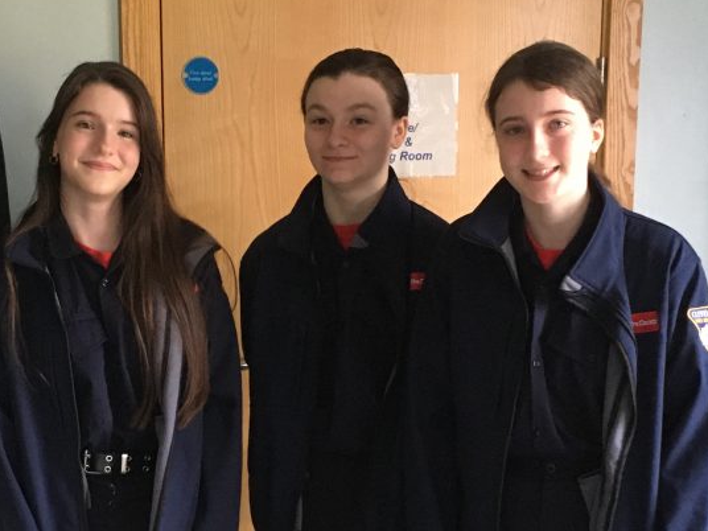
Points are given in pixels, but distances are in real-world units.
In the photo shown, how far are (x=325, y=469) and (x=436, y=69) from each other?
0.94 metres

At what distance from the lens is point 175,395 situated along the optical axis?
1.86 meters

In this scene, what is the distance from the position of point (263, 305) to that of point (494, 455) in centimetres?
45

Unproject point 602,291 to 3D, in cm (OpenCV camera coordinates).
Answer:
(35, 4, 175)

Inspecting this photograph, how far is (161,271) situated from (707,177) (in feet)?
4.33

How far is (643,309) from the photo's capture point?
1.78 m

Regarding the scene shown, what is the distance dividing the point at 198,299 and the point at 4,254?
31 cm

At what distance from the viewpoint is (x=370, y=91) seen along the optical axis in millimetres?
1895

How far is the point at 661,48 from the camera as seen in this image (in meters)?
2.59

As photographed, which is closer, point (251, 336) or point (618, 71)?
point (251, 336)

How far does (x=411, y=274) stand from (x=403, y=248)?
1.7 inches

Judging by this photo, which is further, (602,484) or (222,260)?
(222,260)

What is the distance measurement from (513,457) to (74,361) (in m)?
0.69

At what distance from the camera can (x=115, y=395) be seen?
189 cm

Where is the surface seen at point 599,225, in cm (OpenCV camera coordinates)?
(35, -6, 178)

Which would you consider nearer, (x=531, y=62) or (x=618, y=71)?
(x=531, y=62)

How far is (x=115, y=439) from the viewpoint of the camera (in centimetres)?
189

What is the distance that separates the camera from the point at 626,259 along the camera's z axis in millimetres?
1804

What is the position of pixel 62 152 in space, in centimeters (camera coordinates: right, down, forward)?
(-45, -18, 187)

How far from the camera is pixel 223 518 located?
1953mm

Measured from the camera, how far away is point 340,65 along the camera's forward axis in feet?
6.28
